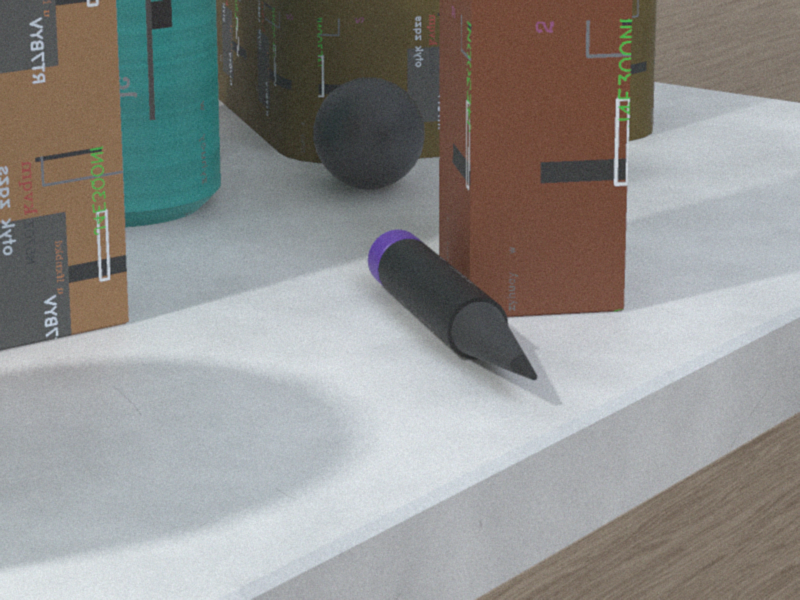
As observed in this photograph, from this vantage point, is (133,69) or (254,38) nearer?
(133,69)

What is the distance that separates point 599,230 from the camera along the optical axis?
575mm

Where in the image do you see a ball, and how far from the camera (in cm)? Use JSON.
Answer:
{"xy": [369, 133], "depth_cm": 68.1}

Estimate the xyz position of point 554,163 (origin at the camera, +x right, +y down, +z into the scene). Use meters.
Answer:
(0.038, -0.033, 0.568)

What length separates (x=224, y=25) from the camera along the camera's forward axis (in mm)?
801

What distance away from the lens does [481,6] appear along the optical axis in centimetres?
55.4

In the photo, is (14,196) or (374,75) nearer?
(14,196)

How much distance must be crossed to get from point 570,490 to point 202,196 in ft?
0.642

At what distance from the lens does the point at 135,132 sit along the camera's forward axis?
0.647 meters

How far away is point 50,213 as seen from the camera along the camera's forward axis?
1.818 feet

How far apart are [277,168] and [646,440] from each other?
226 mm

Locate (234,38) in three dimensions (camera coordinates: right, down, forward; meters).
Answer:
(-0.056, -0.089, 0.789)

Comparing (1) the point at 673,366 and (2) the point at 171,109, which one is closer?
(1) the point at 673,366

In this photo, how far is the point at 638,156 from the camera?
0.739 metres

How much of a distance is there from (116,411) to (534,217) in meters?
0.120

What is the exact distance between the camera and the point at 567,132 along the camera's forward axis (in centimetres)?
56.7

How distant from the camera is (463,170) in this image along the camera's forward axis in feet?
1.887

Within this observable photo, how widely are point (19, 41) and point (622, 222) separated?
0.153 metres
